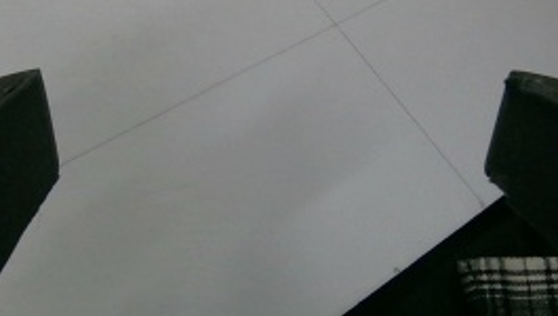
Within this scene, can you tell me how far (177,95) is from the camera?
7.85 inches

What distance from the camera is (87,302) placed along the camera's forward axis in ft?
0.539

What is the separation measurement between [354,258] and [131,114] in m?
0.110

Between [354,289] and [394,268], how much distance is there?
0.062 ft

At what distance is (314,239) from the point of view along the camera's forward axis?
187 mm

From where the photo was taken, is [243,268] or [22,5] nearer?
[243,268]

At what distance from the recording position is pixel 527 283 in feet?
0.632

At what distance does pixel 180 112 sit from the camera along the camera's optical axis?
197 mm

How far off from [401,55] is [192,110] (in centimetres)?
10.5

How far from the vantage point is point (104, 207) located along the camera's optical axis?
0.177 meters

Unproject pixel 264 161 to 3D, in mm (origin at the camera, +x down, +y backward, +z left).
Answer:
(1, -195, 7)

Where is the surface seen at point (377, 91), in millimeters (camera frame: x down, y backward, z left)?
(-31, -216, -46)

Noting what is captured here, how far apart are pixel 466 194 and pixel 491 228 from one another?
17 mm

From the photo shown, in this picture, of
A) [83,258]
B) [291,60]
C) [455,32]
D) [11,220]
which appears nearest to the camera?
[11,220]

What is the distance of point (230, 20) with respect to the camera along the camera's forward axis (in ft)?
0.717

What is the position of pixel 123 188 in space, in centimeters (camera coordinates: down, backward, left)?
(1.2, -18.1, 6.3)

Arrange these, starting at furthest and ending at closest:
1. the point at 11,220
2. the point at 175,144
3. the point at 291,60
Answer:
the point at 291,60
the point at 175,144
the point at 11,220

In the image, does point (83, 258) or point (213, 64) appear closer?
point (83, 258)

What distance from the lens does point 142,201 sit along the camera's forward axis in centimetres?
18.1

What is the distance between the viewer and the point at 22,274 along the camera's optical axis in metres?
0.164

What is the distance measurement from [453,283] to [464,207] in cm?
3.2

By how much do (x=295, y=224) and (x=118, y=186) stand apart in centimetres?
7.3

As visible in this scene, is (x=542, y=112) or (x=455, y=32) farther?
(x=455, y=32)
